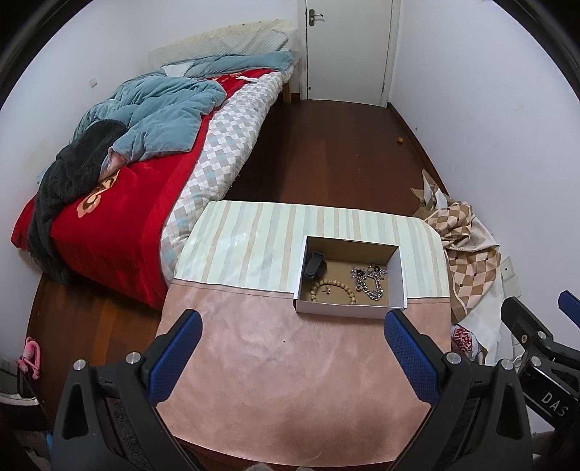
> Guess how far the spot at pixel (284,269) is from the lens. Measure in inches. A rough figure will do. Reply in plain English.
It's about 17 inches away.
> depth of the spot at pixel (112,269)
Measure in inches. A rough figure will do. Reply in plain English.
That's 20 inches.
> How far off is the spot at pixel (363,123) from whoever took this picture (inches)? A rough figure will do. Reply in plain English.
Its depth is about 65 inches.
